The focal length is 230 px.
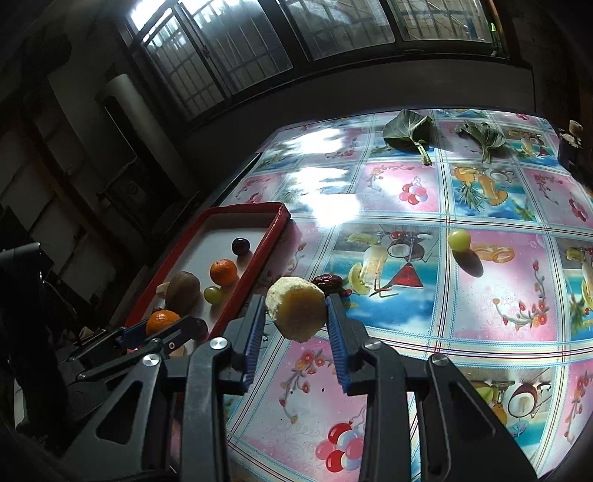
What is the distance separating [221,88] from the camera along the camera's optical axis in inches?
52.43

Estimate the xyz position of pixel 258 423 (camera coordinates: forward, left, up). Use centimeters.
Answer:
(15.5, 3.1, -15.8)

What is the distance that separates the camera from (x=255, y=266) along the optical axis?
0.265 m

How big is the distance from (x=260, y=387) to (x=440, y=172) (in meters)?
0.352

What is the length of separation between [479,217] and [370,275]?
15.3cm

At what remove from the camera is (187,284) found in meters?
0.275

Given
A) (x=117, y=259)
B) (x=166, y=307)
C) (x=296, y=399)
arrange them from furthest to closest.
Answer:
(x=117, y=259)
(x=166, y=307)
(x=296, y=399)

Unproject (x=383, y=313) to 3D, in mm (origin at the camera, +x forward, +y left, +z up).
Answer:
(186, -80, -62)

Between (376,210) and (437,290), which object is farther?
(376,210)

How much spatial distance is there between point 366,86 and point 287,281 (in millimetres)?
1227

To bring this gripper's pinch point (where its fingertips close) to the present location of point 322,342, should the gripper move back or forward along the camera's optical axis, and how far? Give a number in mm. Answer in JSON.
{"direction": "forward", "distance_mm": 63}

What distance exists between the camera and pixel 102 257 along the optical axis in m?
1.440

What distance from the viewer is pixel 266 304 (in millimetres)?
115

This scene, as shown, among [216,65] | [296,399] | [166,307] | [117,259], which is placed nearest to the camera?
[296,399]

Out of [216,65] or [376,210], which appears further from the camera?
[216,65]

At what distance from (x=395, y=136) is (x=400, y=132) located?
1.7 cm

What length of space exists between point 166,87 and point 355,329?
234.3cm

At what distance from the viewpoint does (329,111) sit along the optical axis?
44.35 inches

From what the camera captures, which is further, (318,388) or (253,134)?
(253,134)

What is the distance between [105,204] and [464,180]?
6.938 feet

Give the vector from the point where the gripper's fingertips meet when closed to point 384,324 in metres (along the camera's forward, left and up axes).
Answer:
(0.049, -0.077, -0.033)

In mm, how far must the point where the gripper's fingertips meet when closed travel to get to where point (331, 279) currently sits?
92

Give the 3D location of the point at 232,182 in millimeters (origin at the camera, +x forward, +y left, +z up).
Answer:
(524, 147, 150)

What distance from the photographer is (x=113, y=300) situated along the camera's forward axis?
1333 millimetres

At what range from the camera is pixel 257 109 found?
127.3 cm

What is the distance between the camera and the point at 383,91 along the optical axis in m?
0.915

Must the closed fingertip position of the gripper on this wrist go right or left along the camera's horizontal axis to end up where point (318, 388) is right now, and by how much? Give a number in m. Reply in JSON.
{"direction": "right", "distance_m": 0.019}
